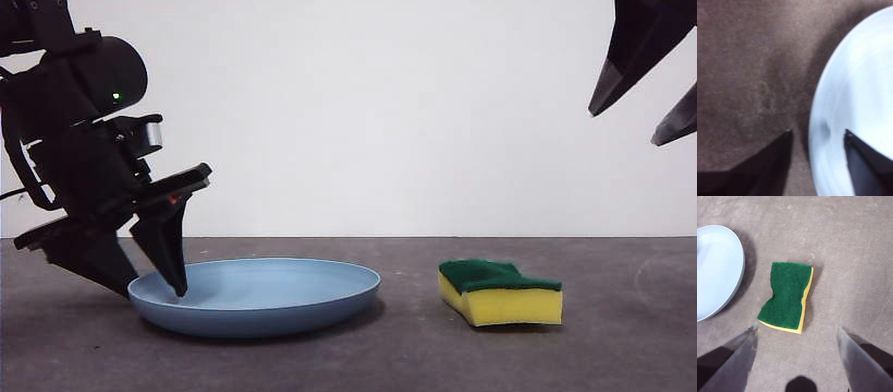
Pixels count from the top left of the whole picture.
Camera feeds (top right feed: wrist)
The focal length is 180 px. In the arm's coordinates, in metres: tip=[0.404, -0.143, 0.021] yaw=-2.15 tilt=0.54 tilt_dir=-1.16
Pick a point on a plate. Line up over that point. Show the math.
Plate: pixel (880, 94)
Going straight down, the gripper lands at: (818, 135)
Offset right in the image ≈ 0.059 m
Offset up in the image ≈ 0.032 m
Image right, in the arm's axes = (cos(yaw), sin(yaw)) = (cos(-2.15), sin(-2.15)) = (-0.547, -0.837)
Image up, in the arm's axes = (-sin(yaw), cos(yaw)) = (0.837, -0.547)
Move = offset right × image right + offset up × image up = 0.059 × (-0.547, -0.837) + 0.032 × (0.837, -0.547) = (-0.005, -0.067) m
New position = tip + move = (0.404, -0.143) + (-0.005, -0.067) = (0.399, -0.210) m
Length of the move = √((-0.005)² + (-0.067)²) = 0.067 m
Already lined up (within 0.02 m)? 0.067 ≥ 0.02, so no
